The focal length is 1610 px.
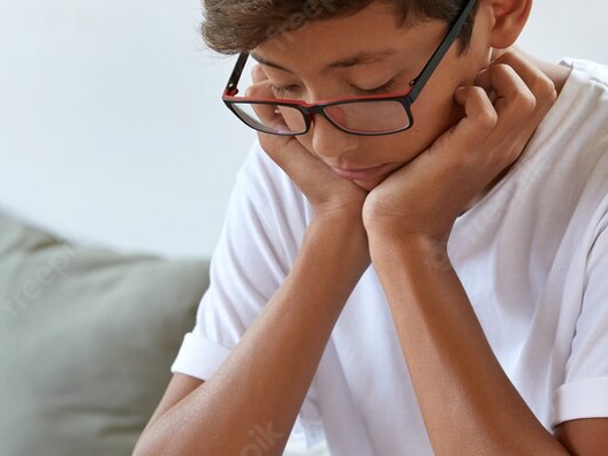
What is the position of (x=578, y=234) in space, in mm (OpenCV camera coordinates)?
(254, 7, 1545)

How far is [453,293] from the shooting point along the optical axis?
1.49 meters

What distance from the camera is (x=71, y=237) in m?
2.86

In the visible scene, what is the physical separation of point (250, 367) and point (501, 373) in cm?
26

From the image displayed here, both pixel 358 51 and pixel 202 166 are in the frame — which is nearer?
pixel 358 51

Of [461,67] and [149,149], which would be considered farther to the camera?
[149,149]

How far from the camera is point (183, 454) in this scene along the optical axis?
1580 mm

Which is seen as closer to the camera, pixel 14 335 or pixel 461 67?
pixel 461 67

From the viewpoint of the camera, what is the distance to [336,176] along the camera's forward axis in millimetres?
1641

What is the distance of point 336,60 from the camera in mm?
1462

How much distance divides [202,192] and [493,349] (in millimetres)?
1151

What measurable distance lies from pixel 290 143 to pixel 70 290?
1063mm

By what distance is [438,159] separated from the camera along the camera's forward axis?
153cm

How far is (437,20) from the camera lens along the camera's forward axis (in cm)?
149

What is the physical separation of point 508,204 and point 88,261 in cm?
122

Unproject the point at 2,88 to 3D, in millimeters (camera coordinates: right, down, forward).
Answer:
(-544, -255, 2898)

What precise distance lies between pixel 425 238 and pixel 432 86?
0.14m

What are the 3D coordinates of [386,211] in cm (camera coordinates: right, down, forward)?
(8, -2, 154)

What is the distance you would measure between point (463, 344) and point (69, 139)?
1521 millimetres

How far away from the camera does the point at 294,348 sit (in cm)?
158

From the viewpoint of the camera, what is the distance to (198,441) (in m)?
1.58
